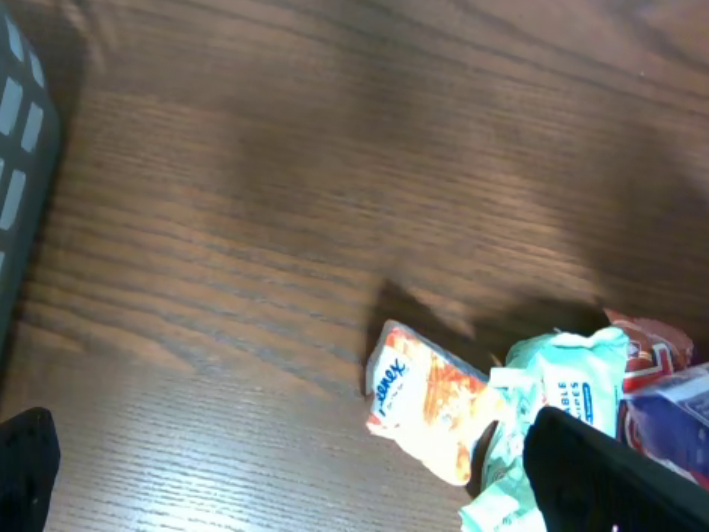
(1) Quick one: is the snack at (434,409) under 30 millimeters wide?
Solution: no
